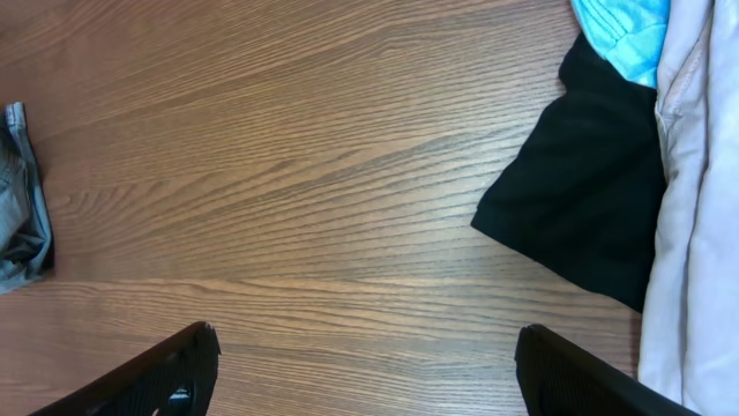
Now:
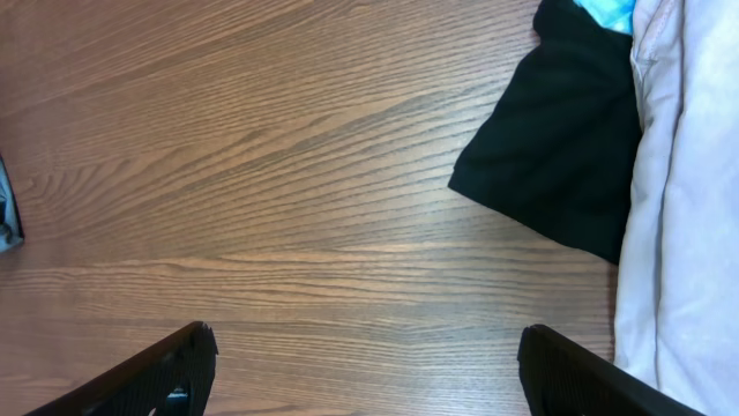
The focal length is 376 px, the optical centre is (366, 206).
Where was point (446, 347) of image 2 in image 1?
[463, 385]
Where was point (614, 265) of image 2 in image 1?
[638, 312]
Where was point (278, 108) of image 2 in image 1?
[308, 140]
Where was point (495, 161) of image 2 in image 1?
[519, 202]
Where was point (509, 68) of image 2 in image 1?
[534, 114]
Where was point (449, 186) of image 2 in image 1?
[472, 225]
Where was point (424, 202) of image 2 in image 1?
[446, 239]
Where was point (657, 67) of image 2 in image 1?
[682, 122]
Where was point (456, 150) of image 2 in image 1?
[480, 190]
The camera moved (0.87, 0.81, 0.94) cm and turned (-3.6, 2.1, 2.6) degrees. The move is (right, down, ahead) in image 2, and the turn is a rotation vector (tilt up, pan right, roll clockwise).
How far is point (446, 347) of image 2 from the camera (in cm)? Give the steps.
Match in image 1: (463, 385)
Lens distortion: small
With the camera's turn undone = (463, 385) rotated by (3.6, -2.1, -2.6) degrees = (453, 351)
Shift in x = 453 - 446 = 7 px, too small to triangulate
Depth by eye ≈ 32.2 cm
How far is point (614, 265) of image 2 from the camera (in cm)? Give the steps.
Match in image 1: (638, 312)
Lens distortion: small
With the camera's turn undone = (638, 312) rotated by (3.6, -2.1, -2.6) degrees = (618, 273)
Shift in y = 273 - 265 = 8 px, too small to triangulate
Depth by eye ≈ 26.7 cm
